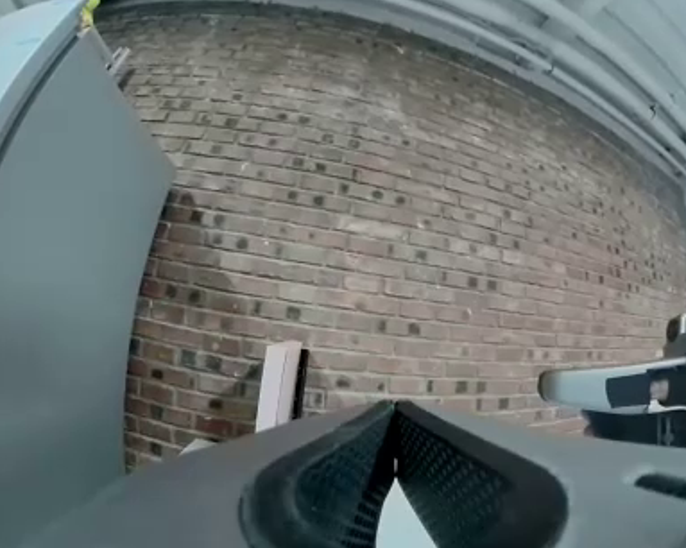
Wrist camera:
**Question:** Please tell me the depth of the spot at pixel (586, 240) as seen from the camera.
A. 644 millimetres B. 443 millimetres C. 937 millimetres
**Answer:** C. 937 millimetres

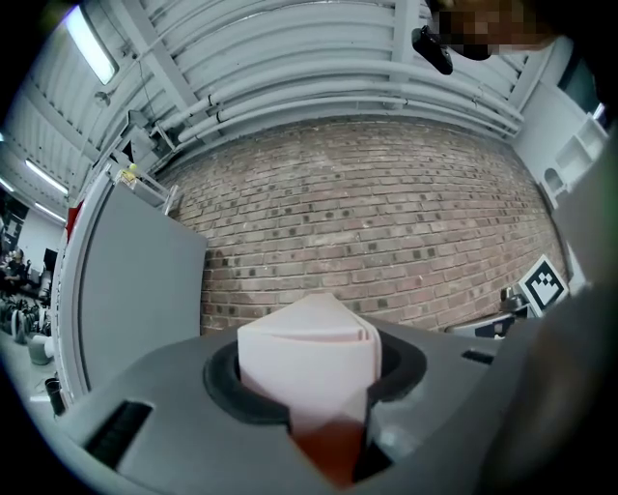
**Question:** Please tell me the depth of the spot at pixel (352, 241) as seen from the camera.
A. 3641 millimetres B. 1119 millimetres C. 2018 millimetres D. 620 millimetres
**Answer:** D. 620 millimetres

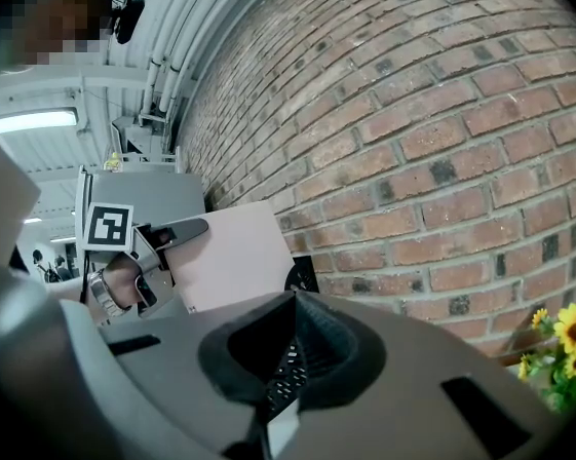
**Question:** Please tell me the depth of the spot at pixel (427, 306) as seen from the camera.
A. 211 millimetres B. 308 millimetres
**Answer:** A. 211 millimetres

